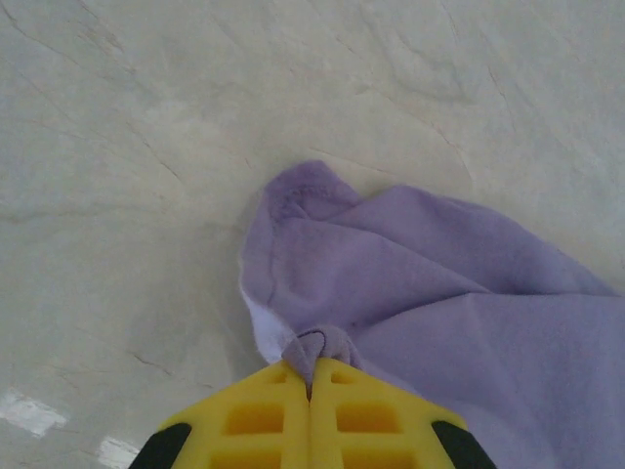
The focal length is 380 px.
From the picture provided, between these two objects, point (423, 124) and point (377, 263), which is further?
point (423, 124)

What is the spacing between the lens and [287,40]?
229mm

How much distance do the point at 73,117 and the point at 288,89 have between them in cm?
11.7

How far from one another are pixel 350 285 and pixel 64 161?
16.5cm

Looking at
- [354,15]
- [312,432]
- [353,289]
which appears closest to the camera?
[312,432]

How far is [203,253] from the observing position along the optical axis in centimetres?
21.4

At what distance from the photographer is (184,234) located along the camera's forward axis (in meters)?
0.211

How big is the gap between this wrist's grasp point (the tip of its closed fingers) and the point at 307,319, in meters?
0.115

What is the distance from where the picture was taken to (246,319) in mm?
221

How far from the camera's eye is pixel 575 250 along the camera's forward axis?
295 millimetres

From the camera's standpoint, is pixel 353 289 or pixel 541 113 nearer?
pixel 353 289

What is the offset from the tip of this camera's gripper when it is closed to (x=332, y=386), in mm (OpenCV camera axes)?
(4, -6, -17)

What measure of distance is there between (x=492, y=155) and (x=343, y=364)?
24.1cm

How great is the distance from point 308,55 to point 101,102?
0.121m

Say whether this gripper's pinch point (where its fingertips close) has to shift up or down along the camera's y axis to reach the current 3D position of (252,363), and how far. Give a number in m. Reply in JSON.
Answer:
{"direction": "down", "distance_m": 0.039}

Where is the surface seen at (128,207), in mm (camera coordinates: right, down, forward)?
(-95, -15, 203)

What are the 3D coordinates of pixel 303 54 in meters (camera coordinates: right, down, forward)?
(-0.002, -0.110, 0.232)

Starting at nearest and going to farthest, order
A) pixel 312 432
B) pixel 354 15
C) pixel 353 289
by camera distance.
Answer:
pixel 312 432 < pixel 353 289 < pixel 354 15

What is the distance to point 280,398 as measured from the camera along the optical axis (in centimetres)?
7.2

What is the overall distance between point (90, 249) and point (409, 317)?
0.587 ft

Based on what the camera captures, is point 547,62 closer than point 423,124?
No

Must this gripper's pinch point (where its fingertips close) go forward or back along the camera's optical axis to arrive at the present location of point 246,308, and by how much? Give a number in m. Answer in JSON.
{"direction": "forward", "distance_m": 0.128}

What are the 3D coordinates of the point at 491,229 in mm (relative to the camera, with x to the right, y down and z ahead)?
(120, -4, 247)

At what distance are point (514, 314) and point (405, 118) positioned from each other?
14.3cm

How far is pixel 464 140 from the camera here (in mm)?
266

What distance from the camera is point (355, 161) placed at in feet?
0.793

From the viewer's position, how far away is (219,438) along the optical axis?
0.196ft
